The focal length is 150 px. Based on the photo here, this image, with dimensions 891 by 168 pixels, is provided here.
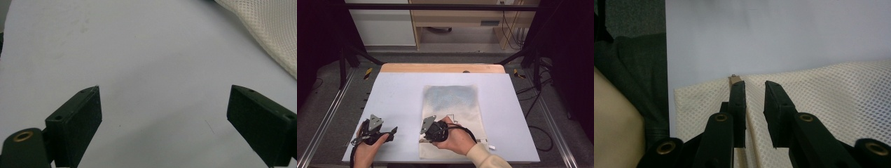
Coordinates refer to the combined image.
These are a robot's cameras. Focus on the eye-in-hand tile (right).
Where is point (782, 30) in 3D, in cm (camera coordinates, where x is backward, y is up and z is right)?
(-20.9, 7.3, 5.6)

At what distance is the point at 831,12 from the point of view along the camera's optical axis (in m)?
0.232

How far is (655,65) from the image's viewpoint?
0.255m

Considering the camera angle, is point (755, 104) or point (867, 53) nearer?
point (755, 104)

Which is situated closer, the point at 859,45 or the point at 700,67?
the point at 700,67

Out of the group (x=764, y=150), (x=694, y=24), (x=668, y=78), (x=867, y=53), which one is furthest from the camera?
(x=867, y=53)

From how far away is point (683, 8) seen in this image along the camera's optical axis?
19.9cm

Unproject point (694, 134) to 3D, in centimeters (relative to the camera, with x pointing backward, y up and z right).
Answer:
(-15.4, -5.2, -4.8)

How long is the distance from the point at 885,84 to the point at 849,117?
0.184ft

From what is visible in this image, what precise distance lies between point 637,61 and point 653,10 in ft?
2.558

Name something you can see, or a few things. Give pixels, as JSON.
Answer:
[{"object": "mesh bag", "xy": [838, 102]}]

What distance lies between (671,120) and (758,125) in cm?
9.1

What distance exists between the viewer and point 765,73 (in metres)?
0.186

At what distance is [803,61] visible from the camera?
20.0 centimetres

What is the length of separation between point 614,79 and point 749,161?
23.2 centimetres

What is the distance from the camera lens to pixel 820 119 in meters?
0.176

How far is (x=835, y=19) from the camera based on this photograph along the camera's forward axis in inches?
8.98

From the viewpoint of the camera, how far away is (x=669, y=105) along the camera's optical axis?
163mm
